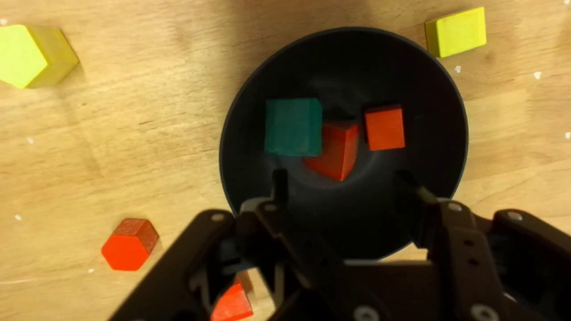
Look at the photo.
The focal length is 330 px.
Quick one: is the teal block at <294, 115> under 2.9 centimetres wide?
No.
